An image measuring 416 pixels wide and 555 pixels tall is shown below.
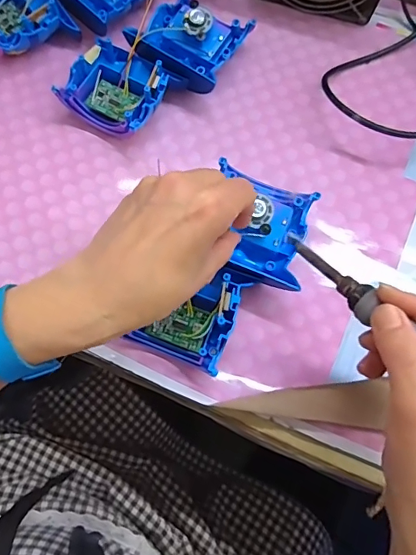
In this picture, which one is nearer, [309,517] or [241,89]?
[241,89]

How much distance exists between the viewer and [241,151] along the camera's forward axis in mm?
397

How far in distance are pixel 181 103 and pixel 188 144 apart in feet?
0.145

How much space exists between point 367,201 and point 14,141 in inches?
12.35

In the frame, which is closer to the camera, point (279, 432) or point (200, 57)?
point (279, 432)

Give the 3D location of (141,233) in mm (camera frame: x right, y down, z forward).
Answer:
(-36, -24, 239)

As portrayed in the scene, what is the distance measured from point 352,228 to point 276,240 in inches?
3.04

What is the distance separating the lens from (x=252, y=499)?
546 mm

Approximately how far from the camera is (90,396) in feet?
1.700

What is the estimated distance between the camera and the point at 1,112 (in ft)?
1.290

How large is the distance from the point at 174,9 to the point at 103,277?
300 mm

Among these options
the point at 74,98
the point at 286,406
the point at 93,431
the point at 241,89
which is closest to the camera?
the point at 286,406

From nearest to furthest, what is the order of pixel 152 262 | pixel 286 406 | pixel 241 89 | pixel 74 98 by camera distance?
pixel 152 262, pixel 286 406, pixel 74 98, pixel 241 89

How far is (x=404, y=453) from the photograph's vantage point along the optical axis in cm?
25.0

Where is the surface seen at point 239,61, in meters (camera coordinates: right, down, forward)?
(0.029, -0.208, 0.424)

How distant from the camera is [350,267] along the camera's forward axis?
376 mm

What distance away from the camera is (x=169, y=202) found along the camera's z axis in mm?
239

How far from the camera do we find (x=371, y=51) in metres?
0.430

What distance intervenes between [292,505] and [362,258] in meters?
0.319

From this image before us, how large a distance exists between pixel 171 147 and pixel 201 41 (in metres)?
0.099

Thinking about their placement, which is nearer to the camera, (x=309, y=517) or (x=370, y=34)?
(x=370, y=34)

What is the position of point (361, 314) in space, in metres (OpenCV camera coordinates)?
(0.089, 0.020, 0.278)

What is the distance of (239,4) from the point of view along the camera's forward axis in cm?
44.1
